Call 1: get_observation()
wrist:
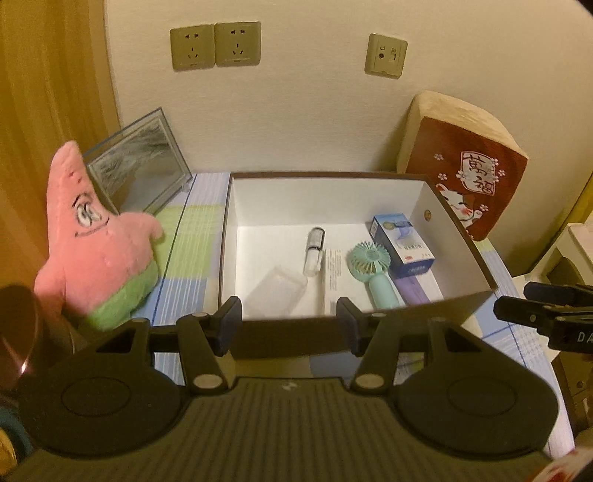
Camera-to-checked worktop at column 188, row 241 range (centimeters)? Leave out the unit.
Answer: 45.8
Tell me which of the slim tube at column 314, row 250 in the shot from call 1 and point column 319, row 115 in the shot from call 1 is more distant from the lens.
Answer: point column 319, row 115 in the shot from call 1
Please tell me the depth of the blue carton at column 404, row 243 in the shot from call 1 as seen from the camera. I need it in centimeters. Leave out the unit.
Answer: 41.9
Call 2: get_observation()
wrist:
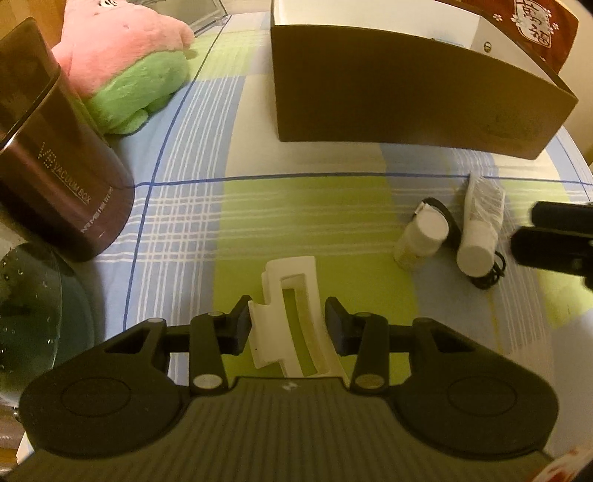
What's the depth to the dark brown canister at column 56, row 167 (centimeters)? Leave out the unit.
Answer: 12.8
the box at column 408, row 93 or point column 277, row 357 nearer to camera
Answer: point column 277, row 357
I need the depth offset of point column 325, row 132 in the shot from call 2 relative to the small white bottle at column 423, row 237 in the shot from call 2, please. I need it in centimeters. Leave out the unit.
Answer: 8.1
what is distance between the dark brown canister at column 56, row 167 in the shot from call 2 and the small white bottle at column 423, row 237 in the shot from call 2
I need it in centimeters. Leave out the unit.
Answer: 24.3
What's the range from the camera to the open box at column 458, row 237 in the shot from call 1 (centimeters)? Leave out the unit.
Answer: 36.4
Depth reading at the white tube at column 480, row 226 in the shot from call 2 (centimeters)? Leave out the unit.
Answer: 16.0
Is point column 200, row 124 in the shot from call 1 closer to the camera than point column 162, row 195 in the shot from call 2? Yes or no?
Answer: No.
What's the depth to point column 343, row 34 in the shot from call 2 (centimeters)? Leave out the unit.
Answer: 15.0
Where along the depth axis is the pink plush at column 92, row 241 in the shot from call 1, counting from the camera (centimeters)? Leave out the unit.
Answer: 26.6
